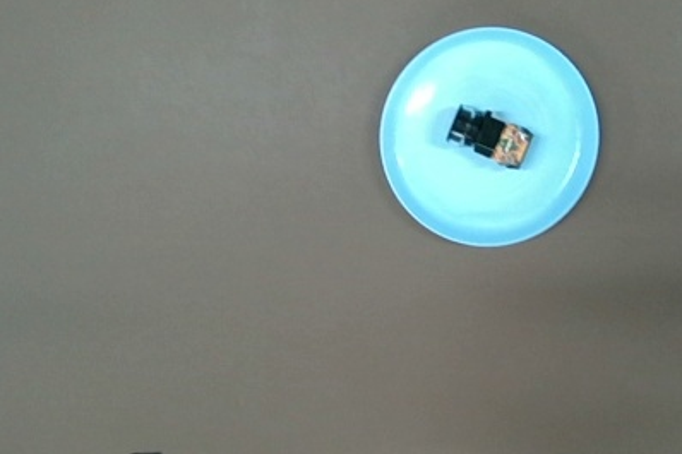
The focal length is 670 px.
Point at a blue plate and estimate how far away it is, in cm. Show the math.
Location: (475, 201)
Opposite edges: (381, 137), (598, 137)
Apparent size = 598 - 381 = 217 px
Actual size ~ 18.6 cm
Distance from the camera = focal length * actual size / apparent size = 670 * 18.6 / 217 = 57.4 cm
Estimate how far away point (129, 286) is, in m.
0.65
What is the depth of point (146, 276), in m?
0.65
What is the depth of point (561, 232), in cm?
59.2
